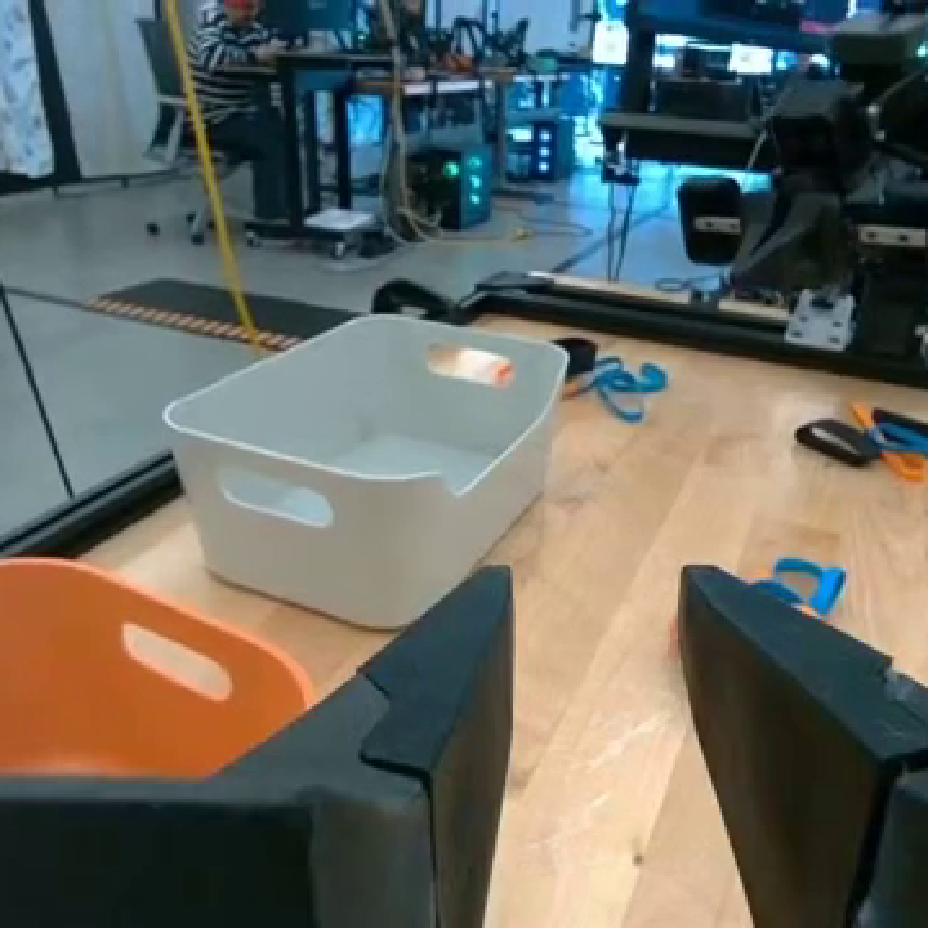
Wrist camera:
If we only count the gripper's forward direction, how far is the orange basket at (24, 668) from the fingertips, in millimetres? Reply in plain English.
To be level with the orange basket at (24, 668), the gripper must still advance 137 mm.
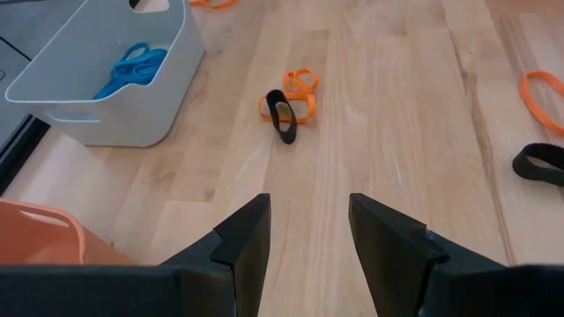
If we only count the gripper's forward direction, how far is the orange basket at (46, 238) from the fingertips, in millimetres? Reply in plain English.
To be level with the orange basket at (46, 238), the gripper must still advance 114 mm.
